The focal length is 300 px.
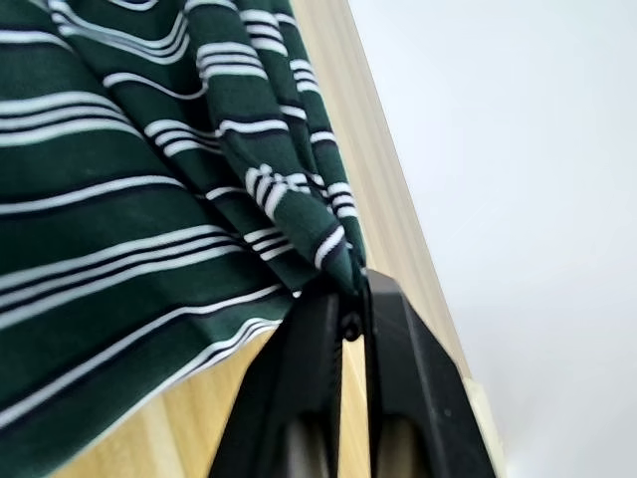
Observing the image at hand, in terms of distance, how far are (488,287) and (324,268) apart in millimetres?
578

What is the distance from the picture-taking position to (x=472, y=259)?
22.45 inches

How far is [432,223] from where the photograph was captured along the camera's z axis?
23.13 inches

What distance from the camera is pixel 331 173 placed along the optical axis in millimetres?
113

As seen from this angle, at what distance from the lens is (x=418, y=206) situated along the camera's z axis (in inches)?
23.48

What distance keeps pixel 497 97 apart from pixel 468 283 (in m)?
0.331

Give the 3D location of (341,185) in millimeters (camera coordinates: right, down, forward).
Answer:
(6, -26, 110)

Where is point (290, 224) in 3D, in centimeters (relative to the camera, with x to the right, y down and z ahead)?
(-0.9, -0.9, 8.2)

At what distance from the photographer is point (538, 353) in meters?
0.547

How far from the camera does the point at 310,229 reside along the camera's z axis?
0.263 ft

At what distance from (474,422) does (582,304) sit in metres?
0.619

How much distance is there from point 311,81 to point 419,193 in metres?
0.496

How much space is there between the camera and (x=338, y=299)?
3.09 inches

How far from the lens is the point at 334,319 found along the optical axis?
0.232 ft

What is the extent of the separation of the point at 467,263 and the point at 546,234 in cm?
13.4

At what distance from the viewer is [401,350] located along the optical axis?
0.062 m

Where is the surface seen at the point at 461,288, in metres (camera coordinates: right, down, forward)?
(0.263, 0.060, 0.583)

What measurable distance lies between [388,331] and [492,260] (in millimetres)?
575
